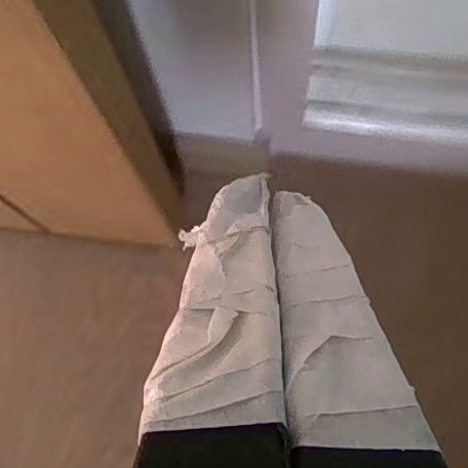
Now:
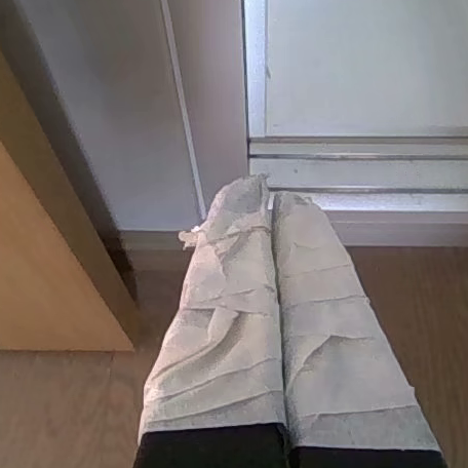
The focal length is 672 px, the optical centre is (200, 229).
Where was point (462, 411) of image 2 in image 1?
out of view
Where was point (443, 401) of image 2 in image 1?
[462, 325]
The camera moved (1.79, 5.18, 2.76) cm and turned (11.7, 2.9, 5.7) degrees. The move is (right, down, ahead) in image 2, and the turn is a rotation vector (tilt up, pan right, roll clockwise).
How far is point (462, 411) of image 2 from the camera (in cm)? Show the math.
In image 1: out of view, so can't triangulate
Depth by eye ≈ 71.8 cm
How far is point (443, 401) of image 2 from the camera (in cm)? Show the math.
In image 1: (462, 325)
Lens distortion: small
Corrected for the turn = (462, 325) rotated by (-11.7, -2.9, -5.7) degrees = (450, 441)
Shift in y = 441 − 401 = 40 px
Pixels from centre = 441 − 229 = 212 px
Depth = (focal length × move down − pixels from centre × move ahead) / shift = (672 × 5.18 − 212 × 2.76) / 40 = (3480.96 − 585.12) / 40 = 2895.84 / 40 = 72.4 cm
